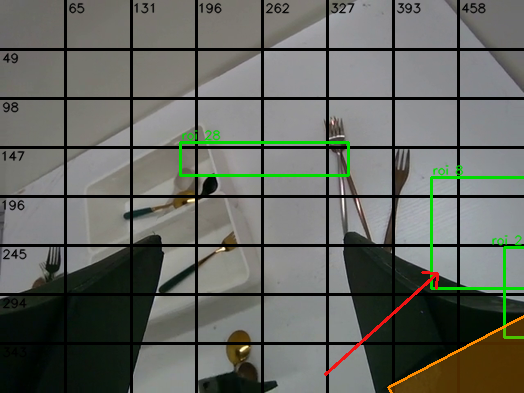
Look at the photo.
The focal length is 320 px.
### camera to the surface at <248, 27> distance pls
around 24.6 in

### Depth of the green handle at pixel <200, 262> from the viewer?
around 21.9 in

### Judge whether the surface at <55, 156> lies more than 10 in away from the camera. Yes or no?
yes

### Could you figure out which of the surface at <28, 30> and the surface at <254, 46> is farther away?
the surface at <254, 46>

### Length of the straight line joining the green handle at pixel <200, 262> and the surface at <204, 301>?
around 4.5 in

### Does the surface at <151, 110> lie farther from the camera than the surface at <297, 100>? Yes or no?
yes

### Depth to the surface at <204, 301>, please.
around 17.7 in

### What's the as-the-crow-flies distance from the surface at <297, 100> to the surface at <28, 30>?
around 17.9 in

